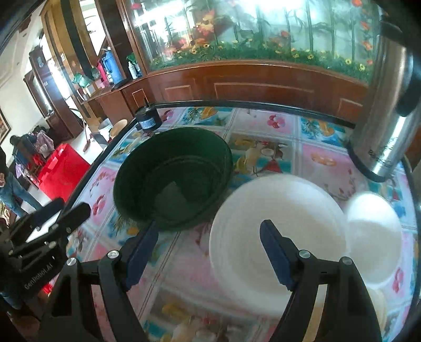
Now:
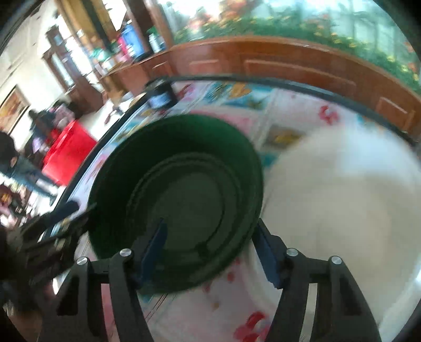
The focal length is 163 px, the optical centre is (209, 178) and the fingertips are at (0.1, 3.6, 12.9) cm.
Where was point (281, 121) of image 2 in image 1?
[238, 130]
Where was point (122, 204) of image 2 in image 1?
[133, 198]
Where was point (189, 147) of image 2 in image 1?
[179, 152]
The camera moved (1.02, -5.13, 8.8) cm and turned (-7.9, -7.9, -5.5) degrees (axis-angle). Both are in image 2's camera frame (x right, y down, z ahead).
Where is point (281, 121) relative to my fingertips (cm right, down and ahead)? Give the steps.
In image 1: (238, 130)
Lens distortion: too large to triangulate
Estimated depth ≈ 22.1 cm
Right of the camera ≈ 11.1 cm
Down from the camera ≈ -8.7 cm
From the fingertips = (right, down, depth) - fingertips = (11.1, -8.7, 22.1) - (0.1, 3.6, 12.9) = (11.0, -12.3, 9.2) cm
Between the fingers? no
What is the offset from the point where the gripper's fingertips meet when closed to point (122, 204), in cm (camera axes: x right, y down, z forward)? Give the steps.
In image 1: (133, 198)
Lens distortion: significant, but it mostly cancels in the depth
Corrected for the turn = (133, 198) rotated by (7.9, 7.9, 5.5) degrees = (159, 169)
Shift in x = 159 - 122 = 37 px
Pixels from centre = 159 - 209 = -50 px
Depth = (focal length × move right - pixels from centre × move ahead) / shift = (163 × 1.02 - (-50) × 8.8) / 37 = (166.26 - (-440)) / 37 = 606.26 / 37 = 16.4 cm
Right of the camera ≈ -9.9 cm
Down from the camera ≈ 3.0 cm
From the fingertips = (right, down, depth) - fingertips = (-9.9, 3.0, 16.4) - (0.1, 3.6, 12.9) = (-10.0, -0.6, 3.5) cm
Between the fingers? no
